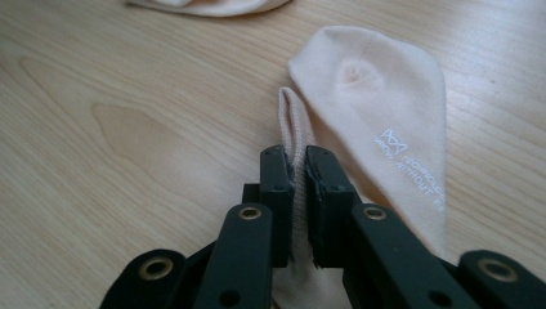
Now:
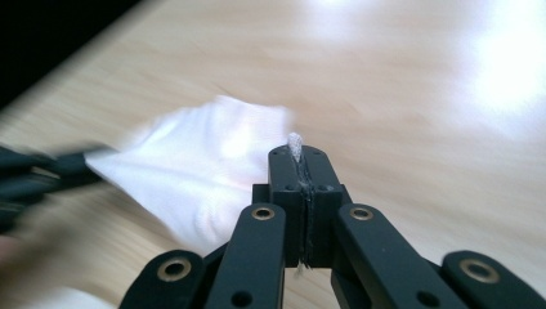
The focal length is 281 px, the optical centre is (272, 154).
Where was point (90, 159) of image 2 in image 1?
out of view
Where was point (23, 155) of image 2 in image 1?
moved
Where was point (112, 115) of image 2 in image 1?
out of view
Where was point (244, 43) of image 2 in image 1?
out of view
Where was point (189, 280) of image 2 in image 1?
on the gripper
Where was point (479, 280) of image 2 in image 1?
on the gripper
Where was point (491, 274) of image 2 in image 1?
on the gripper
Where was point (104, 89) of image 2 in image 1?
out of view
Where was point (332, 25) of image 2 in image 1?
out of view
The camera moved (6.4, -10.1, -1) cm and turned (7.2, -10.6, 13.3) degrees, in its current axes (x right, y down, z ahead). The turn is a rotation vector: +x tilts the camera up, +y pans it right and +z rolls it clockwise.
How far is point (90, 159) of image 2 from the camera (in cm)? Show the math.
In image 1: out of view, so can't triangulate
Estimated depth ≈ 19.5 cm
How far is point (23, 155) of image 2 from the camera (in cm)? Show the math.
In image 1: it moved, so can't triangulate
Estimated depth ≈ 17.9 cm
